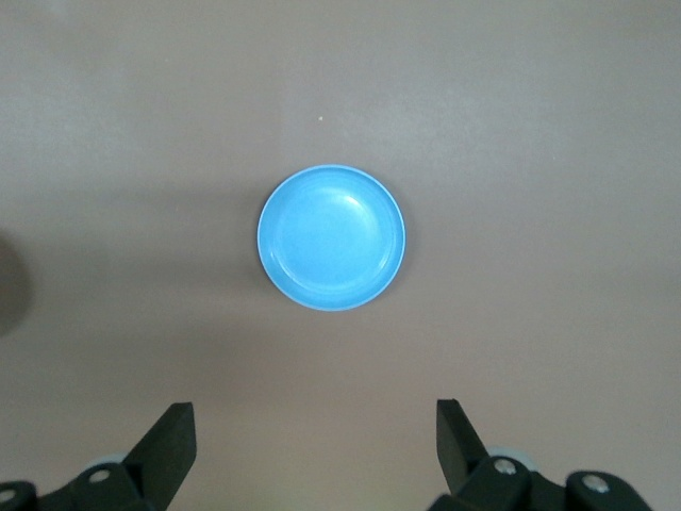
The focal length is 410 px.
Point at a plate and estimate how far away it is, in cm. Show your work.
Position in the image: (332, 236)
Opposite edges: (258, 237), (404, 237)
Size in pixels = 404 − 258 = 146 px
Real size ≈ 19.7 cm
Depth = focal length × real size / size in pixels = 410 × 19.7 / 146 = 55.3 cm
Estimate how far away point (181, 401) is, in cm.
63.3
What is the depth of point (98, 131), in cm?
54.2
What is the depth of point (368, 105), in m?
0.530
